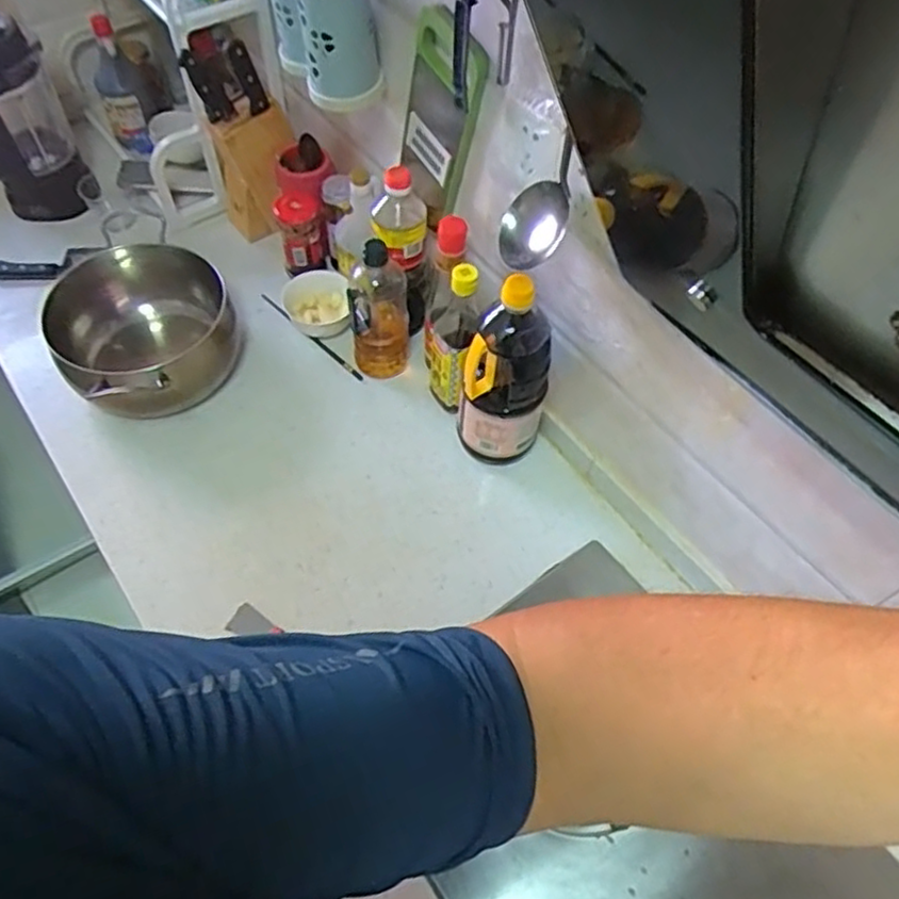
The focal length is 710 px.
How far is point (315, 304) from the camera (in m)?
1.071
